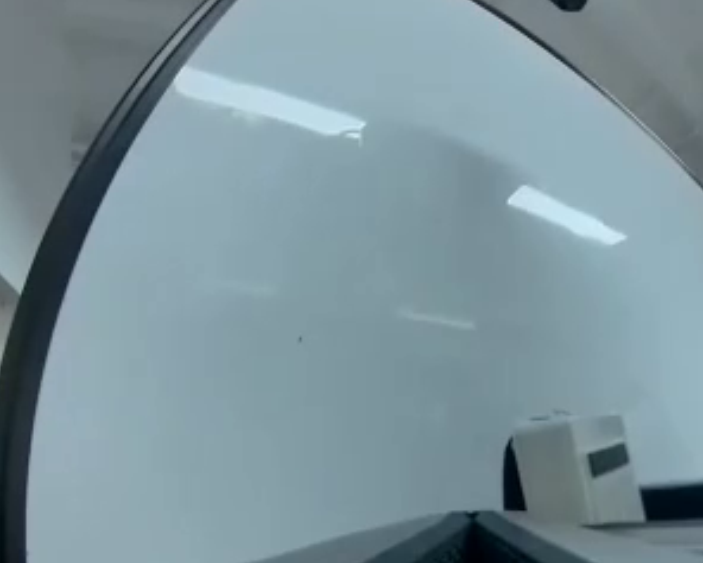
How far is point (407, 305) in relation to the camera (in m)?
0.20

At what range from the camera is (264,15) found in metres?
0.25

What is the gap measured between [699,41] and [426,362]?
9.326 ft

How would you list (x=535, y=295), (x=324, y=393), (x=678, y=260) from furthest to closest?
(x=678, y=260), (x=535, y=295), (x=324, y=393)

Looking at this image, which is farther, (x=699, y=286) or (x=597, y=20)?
(x=597, y=20)

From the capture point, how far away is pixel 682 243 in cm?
37.6

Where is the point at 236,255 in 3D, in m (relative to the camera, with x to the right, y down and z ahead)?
(-0.057, -0.013, 0.183)

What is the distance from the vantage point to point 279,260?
190 millimetres

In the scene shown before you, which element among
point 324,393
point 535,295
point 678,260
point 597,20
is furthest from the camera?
point 597,20

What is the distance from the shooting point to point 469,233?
0.790 ft

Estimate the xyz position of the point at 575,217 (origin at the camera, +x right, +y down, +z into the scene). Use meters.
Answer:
(0.208, -0.068, 0.296)

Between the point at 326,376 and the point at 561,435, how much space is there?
0.11 meters

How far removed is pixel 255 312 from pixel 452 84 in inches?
10.30

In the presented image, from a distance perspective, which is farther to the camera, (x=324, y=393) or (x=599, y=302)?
(x=599, y=302)

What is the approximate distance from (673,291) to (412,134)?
0.37 meters

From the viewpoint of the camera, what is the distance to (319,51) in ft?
0.84

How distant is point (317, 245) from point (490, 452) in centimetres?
15.7

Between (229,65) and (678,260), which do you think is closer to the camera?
(229,65)

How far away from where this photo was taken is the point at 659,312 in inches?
11.78

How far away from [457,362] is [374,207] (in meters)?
0.11

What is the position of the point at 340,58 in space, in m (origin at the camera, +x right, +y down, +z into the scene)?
(-0.015, -0.169, 0.261)

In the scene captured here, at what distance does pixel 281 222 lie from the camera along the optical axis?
0.20 m

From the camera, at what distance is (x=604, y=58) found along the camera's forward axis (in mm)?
1759
